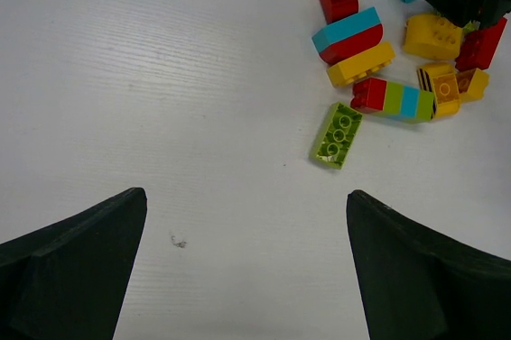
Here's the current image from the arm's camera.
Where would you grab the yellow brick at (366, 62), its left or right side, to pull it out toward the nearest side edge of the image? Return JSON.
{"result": "right"}
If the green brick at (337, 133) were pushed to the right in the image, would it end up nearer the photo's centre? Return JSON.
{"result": "no"}
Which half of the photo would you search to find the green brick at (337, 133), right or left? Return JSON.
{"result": "right"}
